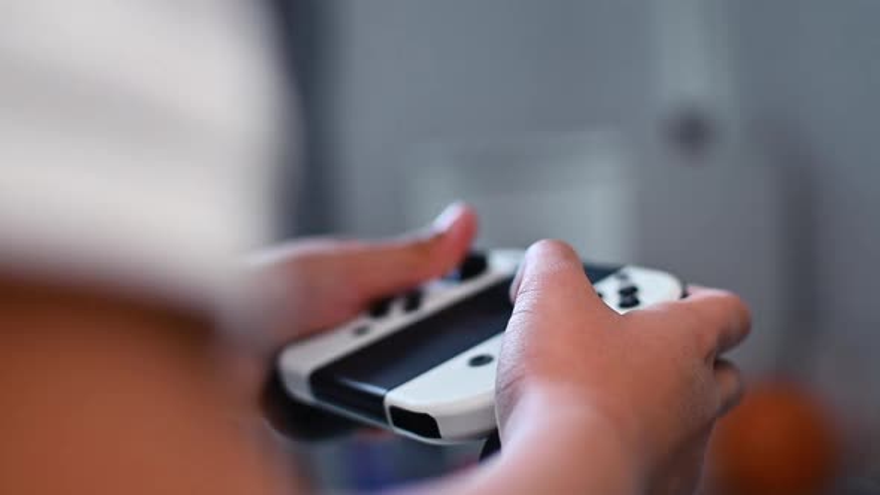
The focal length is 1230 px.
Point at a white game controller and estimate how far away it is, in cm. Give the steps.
Location: (436, 349)
Edge pixels: (296, 397), (662, 272)
Size in pixels = √((662 - 296)² + (397 - 272)²) = 387 px
Physical size ≈ 9.8 cm
Distance from the camera = focal length × physical size / size in pixels = 1230 × 9.8 / 387 = 31.1 cm
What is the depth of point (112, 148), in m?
0.197
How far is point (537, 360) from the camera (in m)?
0.245
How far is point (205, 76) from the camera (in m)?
0.206
